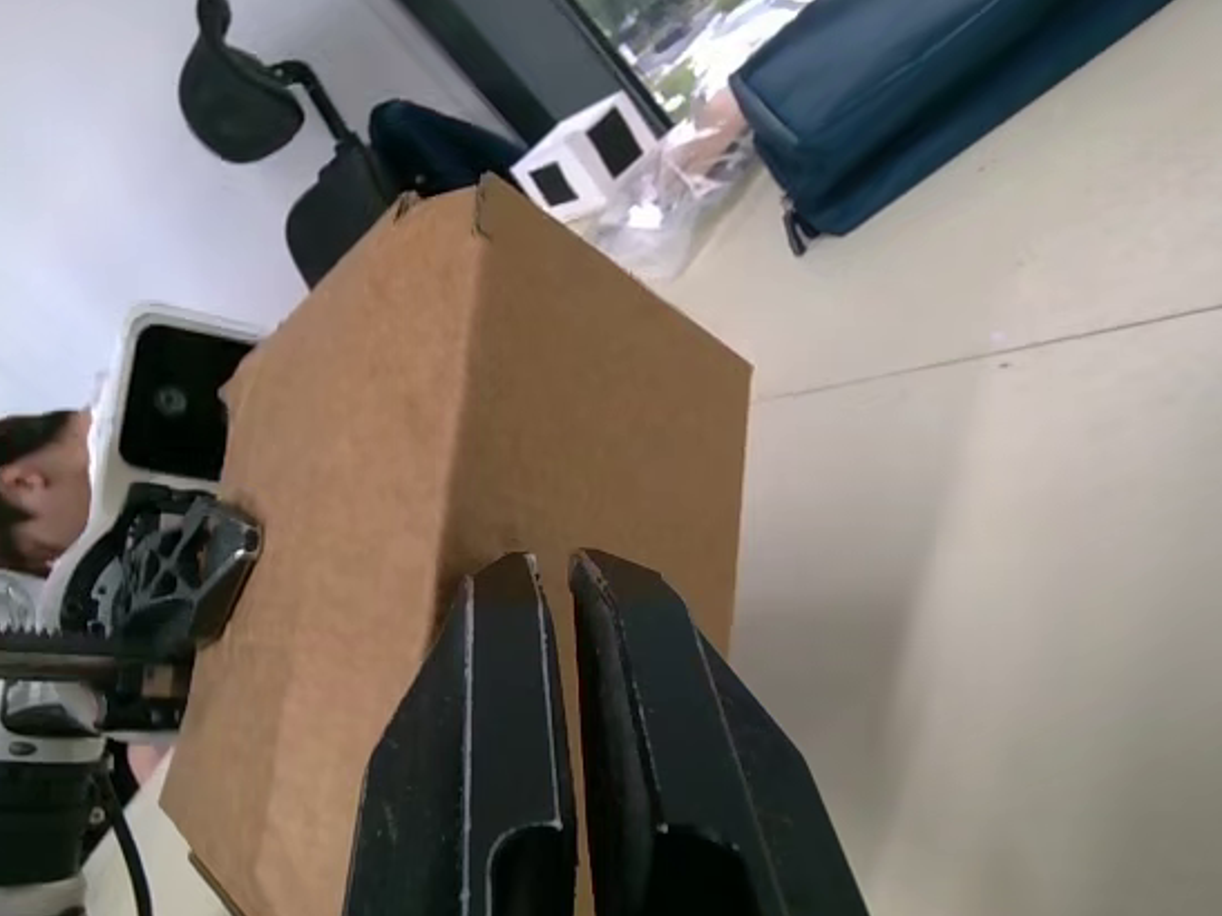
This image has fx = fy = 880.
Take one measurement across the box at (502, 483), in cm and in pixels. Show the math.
Actual size ≈ 13.1 cm
Opposite edges: (170, 779), (686, 320)
Size in the image = √((686 - 170)² + (779 - 320)²) = 691 px
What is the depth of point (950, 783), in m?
0.20
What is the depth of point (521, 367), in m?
0.12
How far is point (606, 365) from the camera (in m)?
0.13
